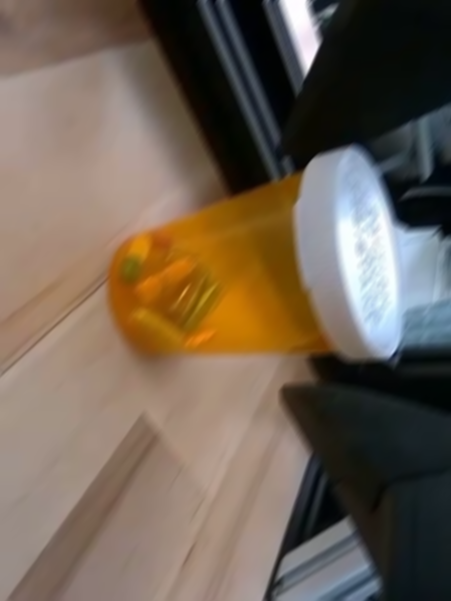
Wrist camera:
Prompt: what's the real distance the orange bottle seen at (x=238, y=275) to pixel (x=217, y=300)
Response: About 0.9 centimeters, straight-line.

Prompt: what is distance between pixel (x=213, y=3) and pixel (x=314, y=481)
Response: It's about 19.4 centimeters.

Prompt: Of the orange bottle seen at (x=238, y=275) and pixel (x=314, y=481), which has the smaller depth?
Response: Going with the orange bottle seen at (x=238, y=275).

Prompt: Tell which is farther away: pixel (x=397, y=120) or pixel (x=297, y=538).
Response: My answer is pixel (x=297, y=538).

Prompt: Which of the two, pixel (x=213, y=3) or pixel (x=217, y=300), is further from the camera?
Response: Pixel (x=213, y=3), by depth.

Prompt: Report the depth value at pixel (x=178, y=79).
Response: Around 14.4 centimeters.

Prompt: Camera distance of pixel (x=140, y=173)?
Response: The depth is 12.5 centimeters.

